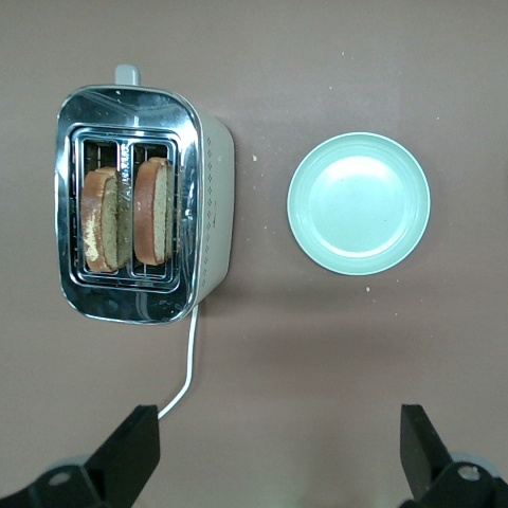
Question: If the gripper must avoid moving toward the toaster, should it shift right or left in the camera image?
Options: left | right
Answer: right

Question: If I flick the toaster sideways toward whichever left-or-right border of the image is closest, does it go left or right?
Options: right | left
Answer: left

